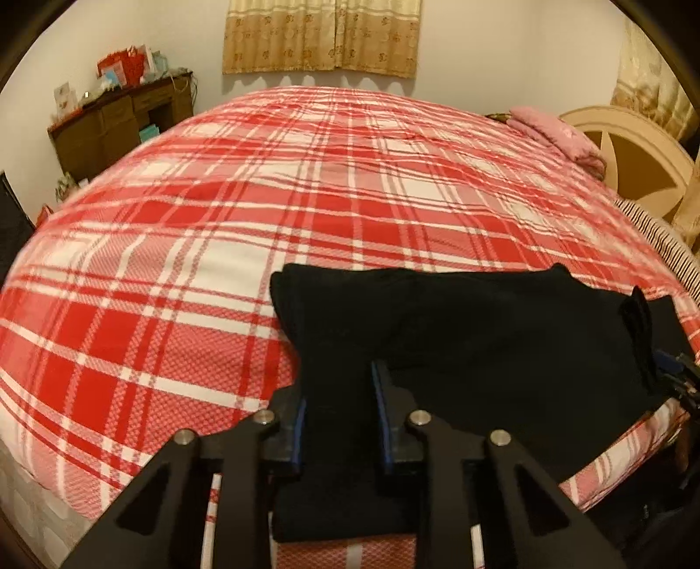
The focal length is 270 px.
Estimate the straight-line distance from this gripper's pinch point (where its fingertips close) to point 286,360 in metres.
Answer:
0.028

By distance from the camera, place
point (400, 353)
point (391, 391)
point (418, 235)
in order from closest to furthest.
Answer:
point (391, 391) → point (400, 353) → point (418, 235)

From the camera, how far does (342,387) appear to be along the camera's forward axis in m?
0.104

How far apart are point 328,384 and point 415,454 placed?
4.8 cm

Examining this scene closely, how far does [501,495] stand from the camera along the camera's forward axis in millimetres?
43

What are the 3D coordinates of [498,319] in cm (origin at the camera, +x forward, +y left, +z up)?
(14.5, -9.7, -1.3)

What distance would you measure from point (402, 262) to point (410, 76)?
2.217 m

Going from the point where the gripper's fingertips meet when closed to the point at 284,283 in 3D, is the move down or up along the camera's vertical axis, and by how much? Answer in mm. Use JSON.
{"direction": "up", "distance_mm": 43}

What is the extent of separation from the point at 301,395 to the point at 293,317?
0.151ft

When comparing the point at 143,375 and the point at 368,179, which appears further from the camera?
the point at 368,179

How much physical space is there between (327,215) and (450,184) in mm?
187

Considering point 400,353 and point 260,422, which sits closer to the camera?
point 260,422

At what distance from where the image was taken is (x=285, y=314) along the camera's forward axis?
13.4 cm

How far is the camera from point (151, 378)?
0.347 ft

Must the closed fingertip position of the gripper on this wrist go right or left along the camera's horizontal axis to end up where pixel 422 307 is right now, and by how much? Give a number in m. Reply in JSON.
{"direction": "right", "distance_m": 0.043}

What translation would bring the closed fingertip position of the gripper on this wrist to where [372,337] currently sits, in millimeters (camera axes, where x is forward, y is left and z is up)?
(-5, -15, 16)

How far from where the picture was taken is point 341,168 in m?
0.288

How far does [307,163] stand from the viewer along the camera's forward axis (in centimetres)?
28.8

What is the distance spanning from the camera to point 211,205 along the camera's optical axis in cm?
20.3

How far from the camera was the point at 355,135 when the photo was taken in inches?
15.63

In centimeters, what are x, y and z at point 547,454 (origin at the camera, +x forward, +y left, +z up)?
(9.8, -11.6, -8.8)

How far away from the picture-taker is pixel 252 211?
204 mm

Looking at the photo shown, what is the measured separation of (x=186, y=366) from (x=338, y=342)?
0.254 feet

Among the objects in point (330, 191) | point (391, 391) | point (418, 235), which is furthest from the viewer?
point (330, 191)

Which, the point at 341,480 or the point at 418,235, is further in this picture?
the point at 418,235

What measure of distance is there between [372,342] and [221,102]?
8.297 feet

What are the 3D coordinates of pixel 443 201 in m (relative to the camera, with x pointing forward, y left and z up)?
(0.265, -0.111, 0.106)
